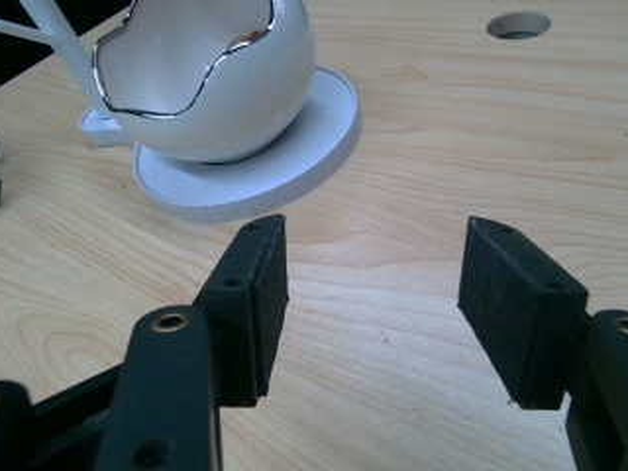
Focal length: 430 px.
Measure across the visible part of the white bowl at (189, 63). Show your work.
Physical size ≈ 13.0 cm
Opposite edges: (97, 81), (309, 81)
Apparent size = 309 − 97 = 212 px
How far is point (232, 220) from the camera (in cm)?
26.6
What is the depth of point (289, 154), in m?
0.275
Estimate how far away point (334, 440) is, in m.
0.170
